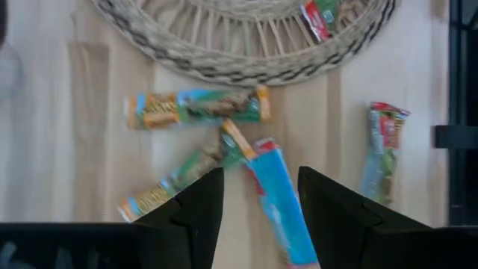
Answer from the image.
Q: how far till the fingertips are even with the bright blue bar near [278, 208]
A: Approximately 0.103 meters
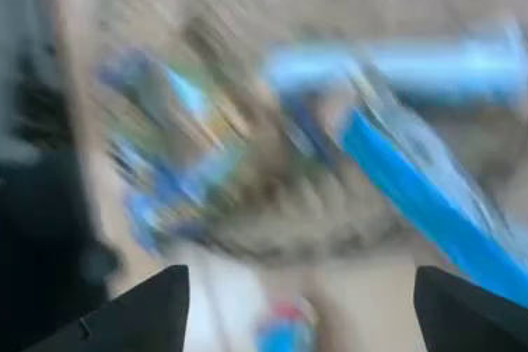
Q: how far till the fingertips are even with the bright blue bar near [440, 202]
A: Approximately 0.083 meters
